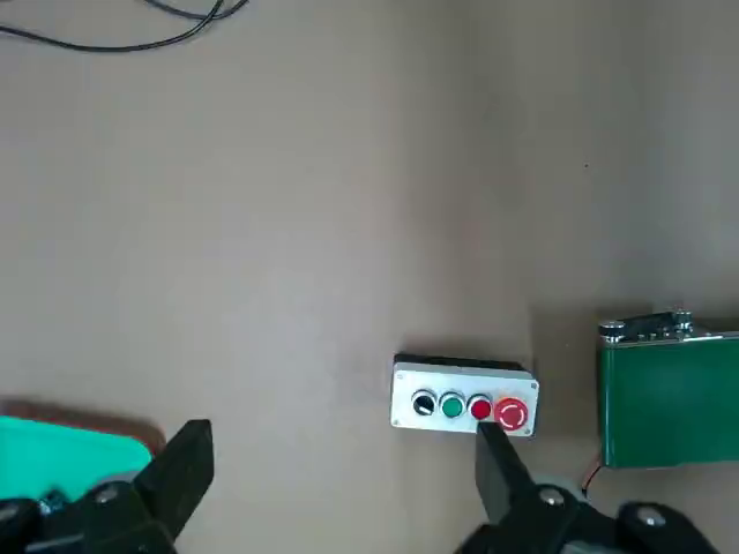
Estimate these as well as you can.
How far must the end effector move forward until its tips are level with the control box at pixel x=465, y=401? 35.6 centimetres
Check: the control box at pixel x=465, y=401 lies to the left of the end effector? No
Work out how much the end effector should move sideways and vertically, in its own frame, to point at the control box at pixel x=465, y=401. Right by 11.3 centimetres, down by 13.3 centimetres
